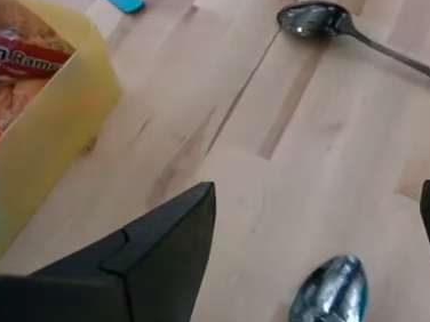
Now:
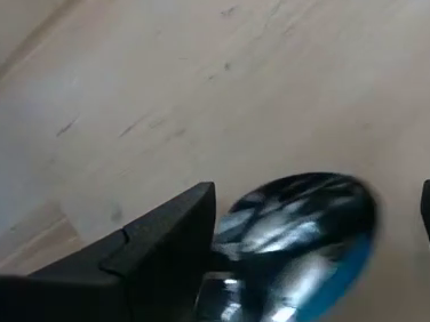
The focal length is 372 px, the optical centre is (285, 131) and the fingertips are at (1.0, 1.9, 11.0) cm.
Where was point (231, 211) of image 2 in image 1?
[304, 287]
